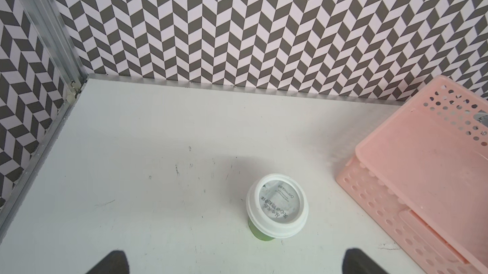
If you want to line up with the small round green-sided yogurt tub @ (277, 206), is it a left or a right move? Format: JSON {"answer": "right"}
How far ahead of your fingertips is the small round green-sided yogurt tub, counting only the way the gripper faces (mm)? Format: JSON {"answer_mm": 136}
